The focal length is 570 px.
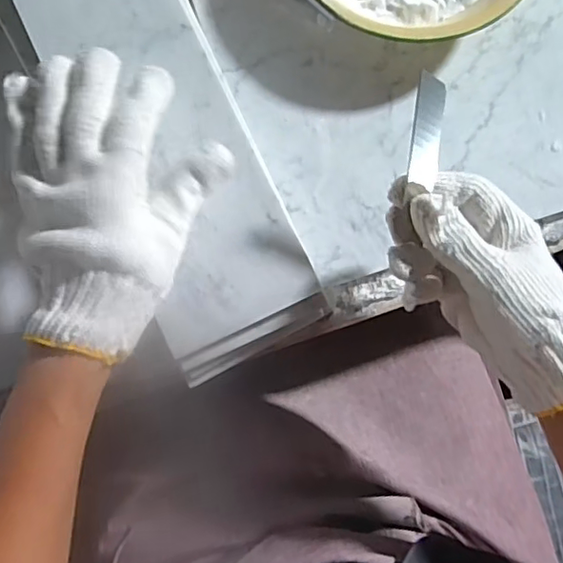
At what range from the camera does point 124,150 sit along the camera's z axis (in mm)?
306

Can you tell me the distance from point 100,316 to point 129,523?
0.794ft

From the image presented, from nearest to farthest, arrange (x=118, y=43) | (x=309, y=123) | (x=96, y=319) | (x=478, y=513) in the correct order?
(x=96, y=319), (x=118, y=43), (x=309, y=123), (x=478, y=513)

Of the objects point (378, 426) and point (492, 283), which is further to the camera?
point (378, 426)

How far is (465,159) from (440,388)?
0.651ft

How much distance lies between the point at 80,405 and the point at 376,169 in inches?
9.89

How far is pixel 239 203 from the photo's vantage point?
0.36 meters

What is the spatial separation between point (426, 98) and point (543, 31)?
20.3 centimetres

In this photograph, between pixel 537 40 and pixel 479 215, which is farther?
pixel 537 40

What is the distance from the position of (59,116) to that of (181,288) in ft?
0.41

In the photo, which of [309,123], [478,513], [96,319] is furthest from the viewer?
[478,513]

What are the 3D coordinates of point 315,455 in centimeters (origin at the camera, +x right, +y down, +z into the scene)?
(2.6, 13.3, 46.2)

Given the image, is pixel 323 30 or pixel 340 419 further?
pixel 340 419

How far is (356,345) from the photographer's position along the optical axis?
20.62 inches

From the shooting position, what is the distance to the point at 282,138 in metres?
0.41

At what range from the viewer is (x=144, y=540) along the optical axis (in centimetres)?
46.4

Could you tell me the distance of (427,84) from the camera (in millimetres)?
296

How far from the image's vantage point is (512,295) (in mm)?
304

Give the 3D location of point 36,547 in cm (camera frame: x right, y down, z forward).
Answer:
(-12.5, 13.3, 30.4)

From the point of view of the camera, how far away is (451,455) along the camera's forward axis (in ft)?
1.55

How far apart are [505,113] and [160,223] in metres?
0.27

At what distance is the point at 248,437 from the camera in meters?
0.48

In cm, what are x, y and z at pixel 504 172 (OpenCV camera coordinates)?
(16.4, -8.1, 41.9)
